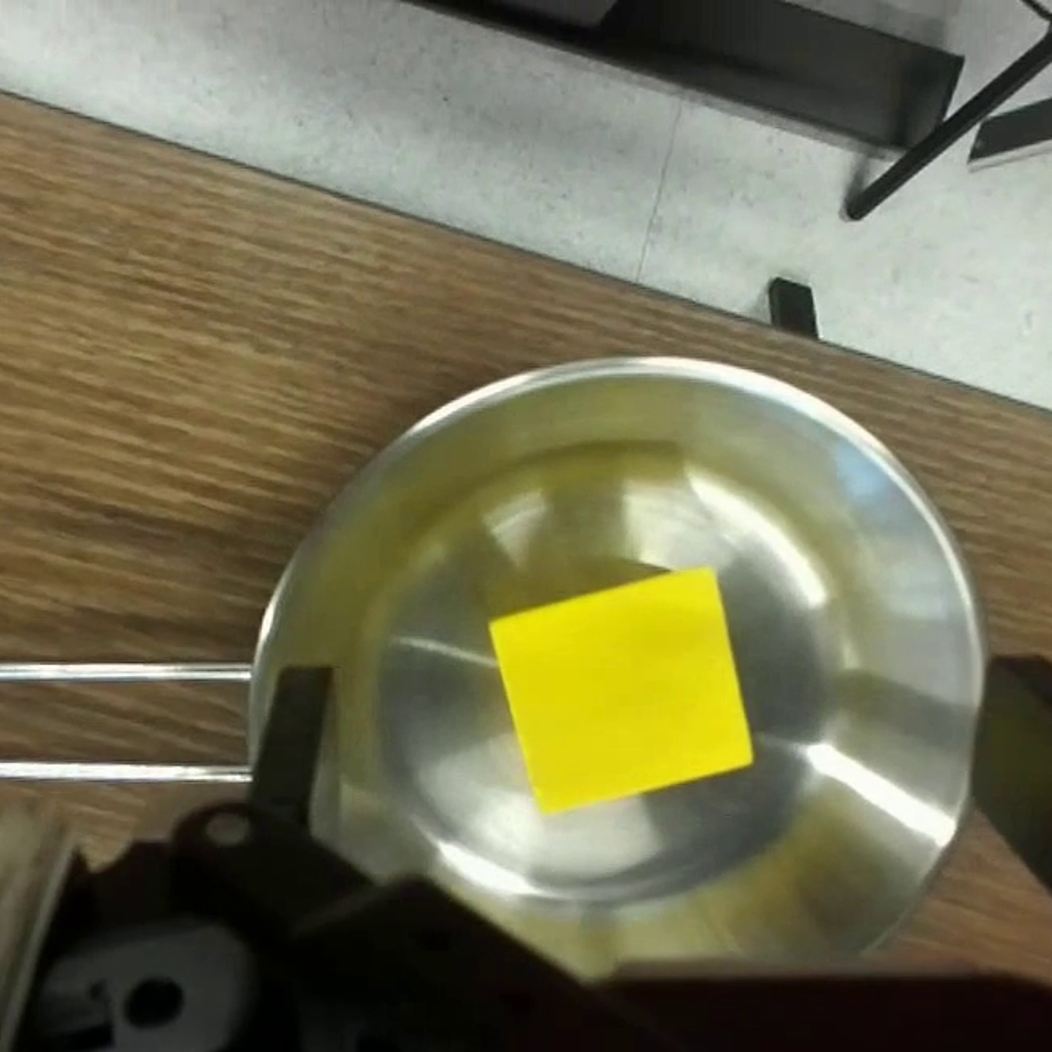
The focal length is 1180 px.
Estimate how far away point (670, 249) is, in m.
0.915
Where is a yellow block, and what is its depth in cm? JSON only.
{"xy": [619, 664], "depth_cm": 20.9}
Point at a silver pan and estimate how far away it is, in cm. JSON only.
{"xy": [598, 476], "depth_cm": 22.2}
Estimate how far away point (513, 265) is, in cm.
21.9
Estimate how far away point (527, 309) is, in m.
0.221
